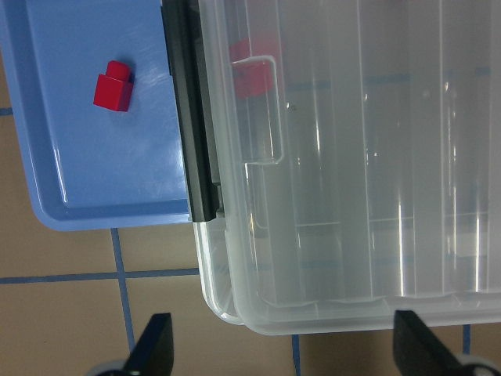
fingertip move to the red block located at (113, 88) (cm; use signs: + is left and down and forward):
[+17.9, -14.6, +28.8]
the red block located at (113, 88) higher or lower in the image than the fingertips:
higher
